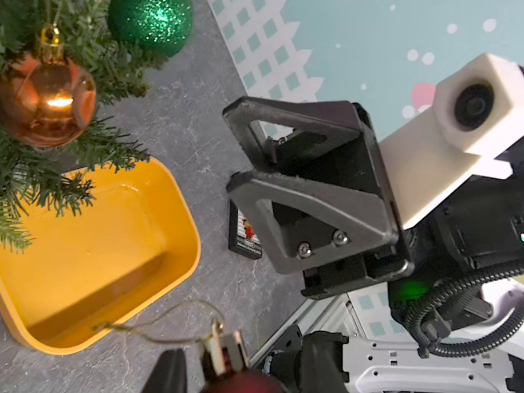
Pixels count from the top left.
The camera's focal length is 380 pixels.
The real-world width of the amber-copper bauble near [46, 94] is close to 45 mm.
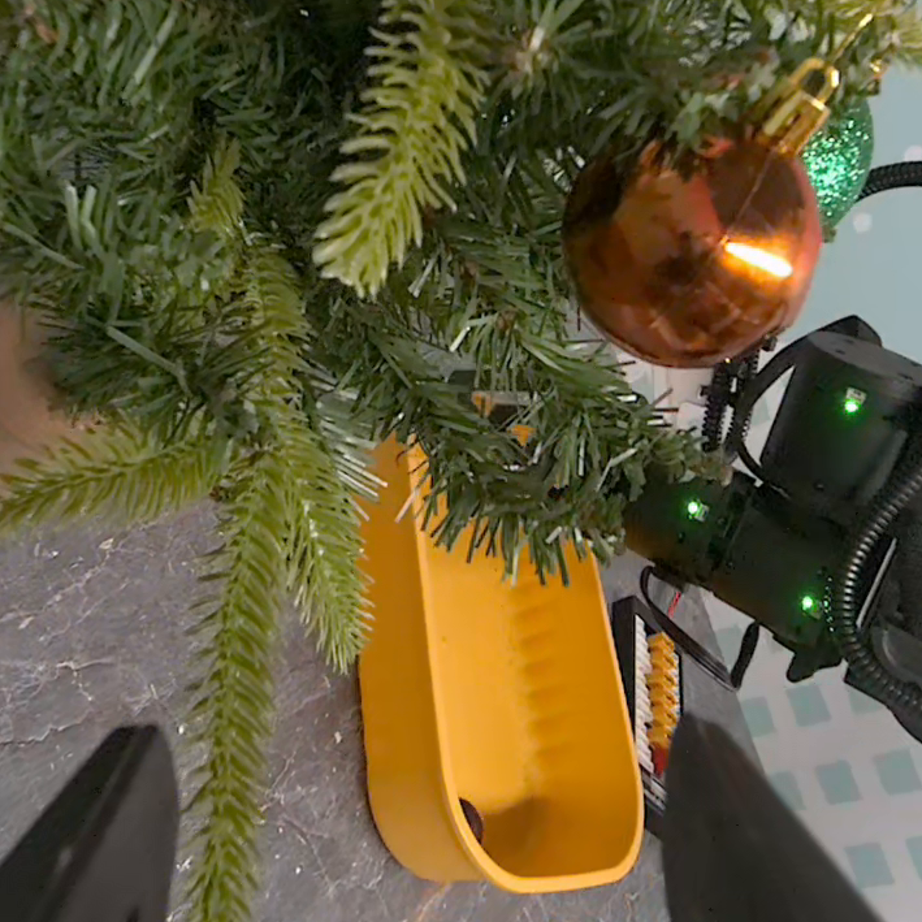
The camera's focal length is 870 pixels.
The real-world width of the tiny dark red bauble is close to 45 mm.
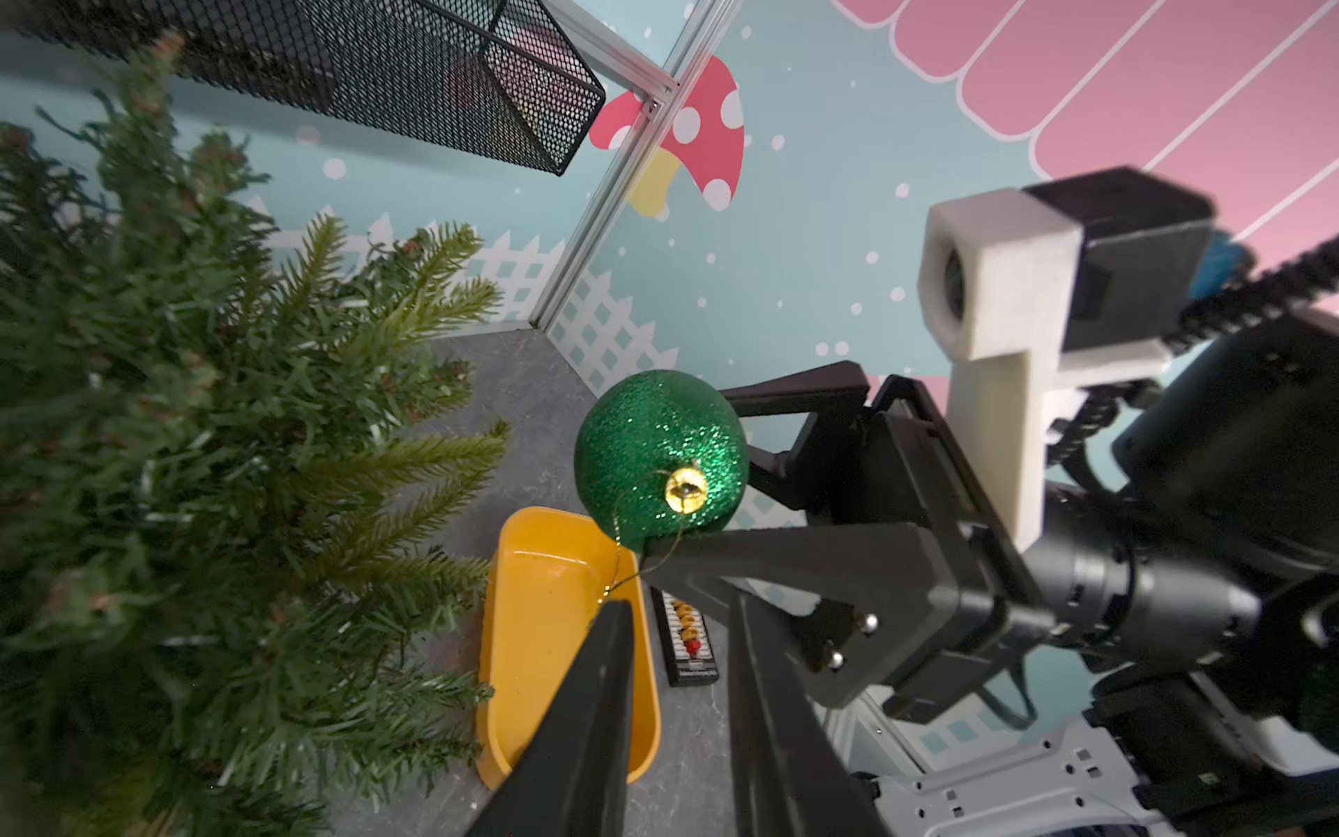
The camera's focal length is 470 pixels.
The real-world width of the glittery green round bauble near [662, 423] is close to 52 mm.
